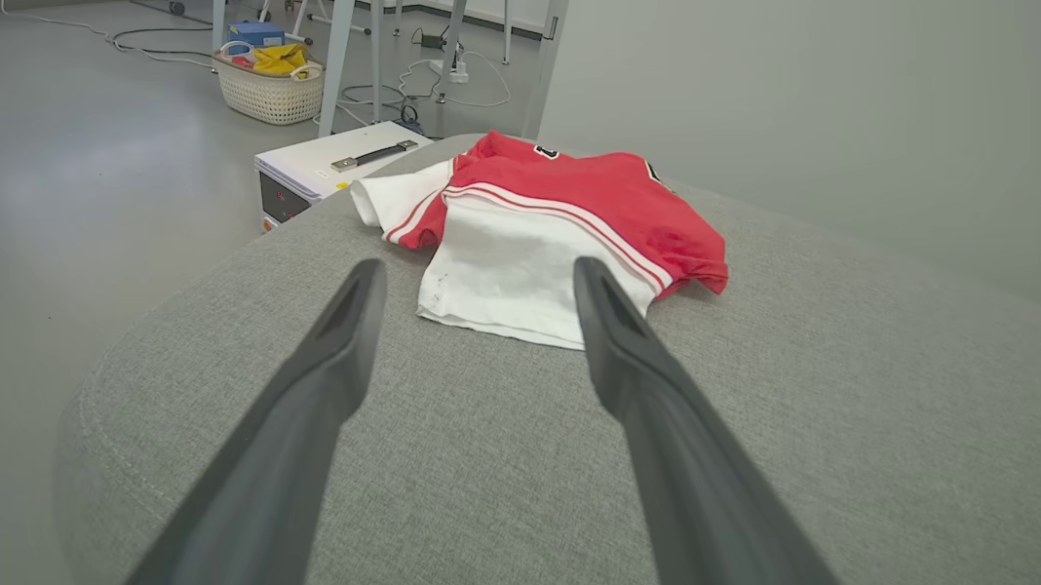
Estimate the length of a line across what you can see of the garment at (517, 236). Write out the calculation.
True size ≈ 25.3 cm
Edge pixels: (359, 211), (728, 271)
Size in pixels = √((728 - 359)² + (271 - 211)²) = 374 px
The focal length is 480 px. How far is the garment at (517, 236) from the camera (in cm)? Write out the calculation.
Depth = focal length × true size / size in pixels = 480 × 25.3 / 374 = 32.5 cm
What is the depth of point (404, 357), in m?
0.259
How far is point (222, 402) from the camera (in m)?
0.238
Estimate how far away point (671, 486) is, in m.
0.061
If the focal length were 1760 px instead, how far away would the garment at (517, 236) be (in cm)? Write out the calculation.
Depth = focal length × true size / size in pixels = 1760 × 25.3 / 374 = 119.1 cm
